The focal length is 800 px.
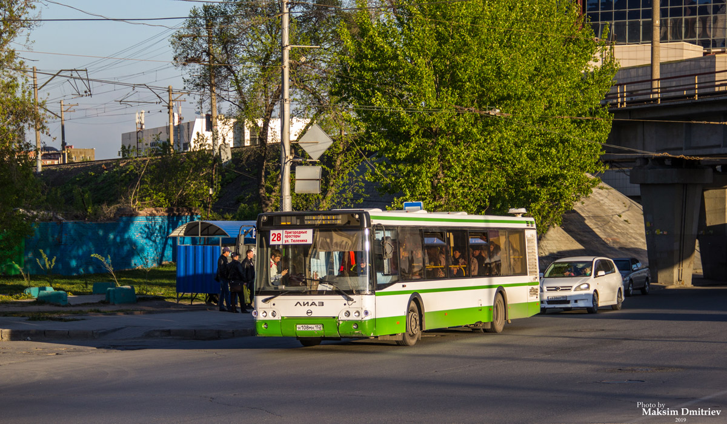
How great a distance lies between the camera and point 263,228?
1445cm

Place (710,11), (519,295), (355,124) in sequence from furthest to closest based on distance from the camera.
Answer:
(710,11) → (355,124) → (519,295)

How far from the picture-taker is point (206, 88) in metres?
39.5

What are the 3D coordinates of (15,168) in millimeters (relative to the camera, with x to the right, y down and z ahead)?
(-10663, -1346, 24438)

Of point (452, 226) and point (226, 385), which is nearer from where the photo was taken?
point (226, 385)

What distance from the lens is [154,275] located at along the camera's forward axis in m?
35.1

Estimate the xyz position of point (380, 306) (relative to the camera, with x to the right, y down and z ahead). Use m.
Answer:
(0.29, 1.65, 13.90)

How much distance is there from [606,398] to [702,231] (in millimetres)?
41673

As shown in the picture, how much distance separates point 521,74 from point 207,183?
19687 millimetres

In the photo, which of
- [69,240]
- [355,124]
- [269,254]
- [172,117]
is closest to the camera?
[269,254]

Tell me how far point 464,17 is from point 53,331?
1829 cm

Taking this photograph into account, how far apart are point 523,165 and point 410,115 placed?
5313 mm

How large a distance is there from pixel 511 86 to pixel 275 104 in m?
11.2

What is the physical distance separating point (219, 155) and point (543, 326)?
84.8ft

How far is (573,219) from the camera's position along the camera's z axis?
2178 inches

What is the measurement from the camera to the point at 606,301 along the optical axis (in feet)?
79.6

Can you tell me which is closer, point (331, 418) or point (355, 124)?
point (331, 418)

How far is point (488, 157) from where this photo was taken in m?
29.9

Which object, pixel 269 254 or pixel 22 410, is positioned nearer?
pixel 22 410

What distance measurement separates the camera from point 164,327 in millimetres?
17734

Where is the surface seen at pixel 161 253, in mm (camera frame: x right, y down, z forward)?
(-10290, 2114, 40625)

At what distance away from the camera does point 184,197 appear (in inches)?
1667

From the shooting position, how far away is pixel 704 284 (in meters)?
43.9
